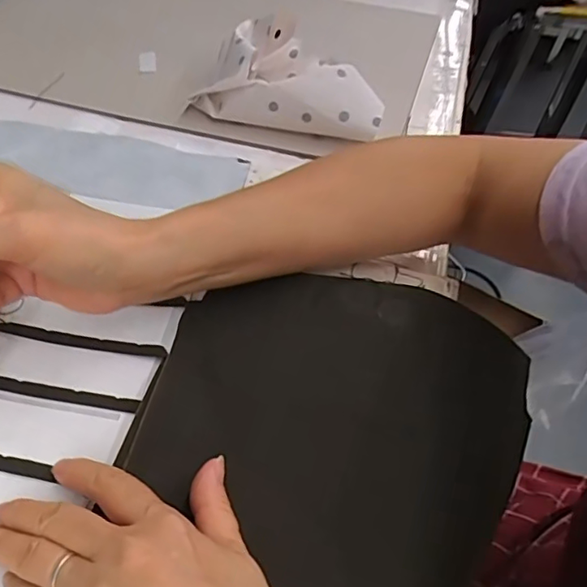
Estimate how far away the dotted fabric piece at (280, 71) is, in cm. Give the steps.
Endpoints: (187, 98), (379, 130)
Actual size: about 19.9 cm
Size in the image = sqrt((379 - 187)^2 + (130 - 98)^2) = 195 px
Focal length: about 540 px
Depth = focal length * actual size / size in the image = 540 * 19.9 / 195 = 55.1 cm
